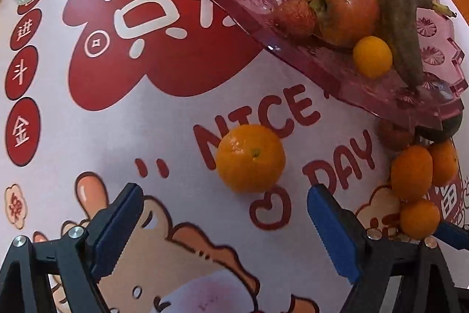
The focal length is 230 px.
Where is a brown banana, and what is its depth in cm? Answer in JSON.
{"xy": [401, 31], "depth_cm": 11.5}
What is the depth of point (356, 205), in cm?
14.3
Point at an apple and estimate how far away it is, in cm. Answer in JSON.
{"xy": [345, 5], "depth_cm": 12.4}
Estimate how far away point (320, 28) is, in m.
0.149
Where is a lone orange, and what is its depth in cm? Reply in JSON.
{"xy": [250, 157], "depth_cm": 11.6}
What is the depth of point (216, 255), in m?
0.131
